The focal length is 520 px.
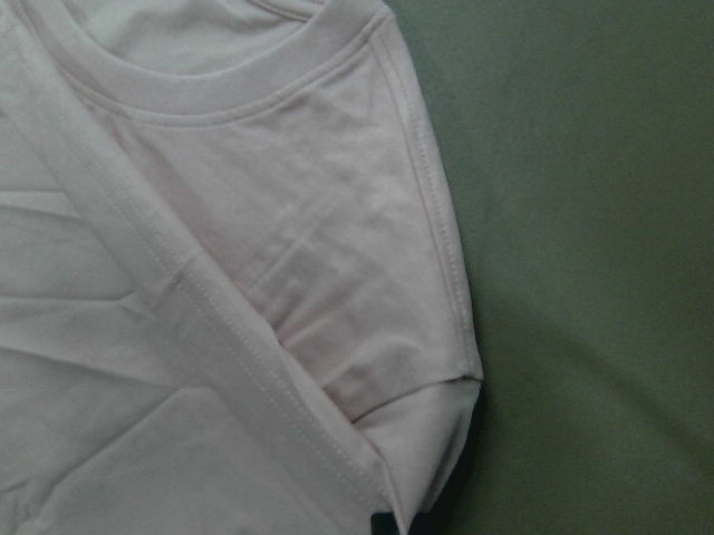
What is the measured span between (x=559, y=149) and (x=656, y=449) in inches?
4.05

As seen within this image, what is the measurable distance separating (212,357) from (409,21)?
14.2 centimetres

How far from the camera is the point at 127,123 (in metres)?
0.200

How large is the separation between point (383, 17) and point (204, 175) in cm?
8.8

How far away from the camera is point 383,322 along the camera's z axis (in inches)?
7.03

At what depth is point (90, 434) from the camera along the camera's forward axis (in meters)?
0.188

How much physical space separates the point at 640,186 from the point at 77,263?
20.6 centimetres

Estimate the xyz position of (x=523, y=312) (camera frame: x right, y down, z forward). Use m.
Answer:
(0.055, 0.016, 0.173)

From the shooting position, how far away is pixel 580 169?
6.95 inches

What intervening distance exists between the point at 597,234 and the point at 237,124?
0.440ft

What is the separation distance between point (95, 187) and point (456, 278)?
0.455ft

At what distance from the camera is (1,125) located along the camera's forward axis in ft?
0.673

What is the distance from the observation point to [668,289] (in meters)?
0.169

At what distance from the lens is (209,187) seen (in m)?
0.192

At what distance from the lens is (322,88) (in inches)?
7.48

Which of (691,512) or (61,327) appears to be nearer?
(691,512)

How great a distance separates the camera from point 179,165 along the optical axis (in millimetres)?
195

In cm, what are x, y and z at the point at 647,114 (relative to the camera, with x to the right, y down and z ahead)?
(9.9, -5.2, 17.6)

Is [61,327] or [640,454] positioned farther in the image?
[61,327]

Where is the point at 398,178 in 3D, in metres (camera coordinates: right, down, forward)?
(0.014, -0.031, 0.183)

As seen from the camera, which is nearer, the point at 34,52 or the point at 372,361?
the point at 372,361
